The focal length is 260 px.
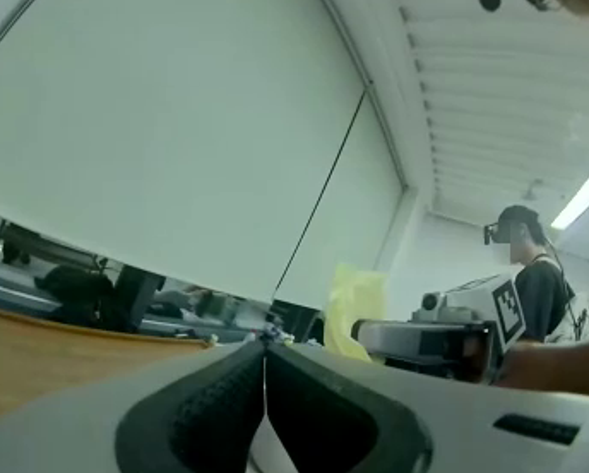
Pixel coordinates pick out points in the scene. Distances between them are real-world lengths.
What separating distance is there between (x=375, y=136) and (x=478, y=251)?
257.6cm

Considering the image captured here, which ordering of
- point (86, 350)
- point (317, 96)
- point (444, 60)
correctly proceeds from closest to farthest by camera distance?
point (86, 350)
point (317, 96)
point (444, 60)

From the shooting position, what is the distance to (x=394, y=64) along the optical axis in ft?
5.46

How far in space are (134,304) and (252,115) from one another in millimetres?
998

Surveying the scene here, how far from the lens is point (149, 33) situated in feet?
2.14

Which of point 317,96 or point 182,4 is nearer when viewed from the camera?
point 182,4

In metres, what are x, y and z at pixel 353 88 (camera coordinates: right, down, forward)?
(0.454, -1.071, 1.721)

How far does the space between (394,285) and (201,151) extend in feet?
10.25

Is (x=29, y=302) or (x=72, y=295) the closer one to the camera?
(x=29, y=302)

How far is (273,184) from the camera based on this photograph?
1.35 m

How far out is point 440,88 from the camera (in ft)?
6.34

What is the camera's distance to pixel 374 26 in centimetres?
137.4

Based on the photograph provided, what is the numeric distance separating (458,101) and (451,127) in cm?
36.1

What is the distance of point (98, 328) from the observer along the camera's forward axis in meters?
0.77

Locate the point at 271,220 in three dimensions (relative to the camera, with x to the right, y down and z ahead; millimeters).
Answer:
(-126, -90, 1418)

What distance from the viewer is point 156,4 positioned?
625 mm

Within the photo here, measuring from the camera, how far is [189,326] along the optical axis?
4.615ft

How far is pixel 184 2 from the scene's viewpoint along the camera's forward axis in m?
0.69

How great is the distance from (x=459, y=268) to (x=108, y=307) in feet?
13.38

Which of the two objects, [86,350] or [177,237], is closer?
[86,350]

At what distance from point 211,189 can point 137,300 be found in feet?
1.90

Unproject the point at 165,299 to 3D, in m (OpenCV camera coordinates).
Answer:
(-0.922, 0.466, 1.706)

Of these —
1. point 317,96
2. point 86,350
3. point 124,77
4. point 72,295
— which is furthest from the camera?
point 317,96
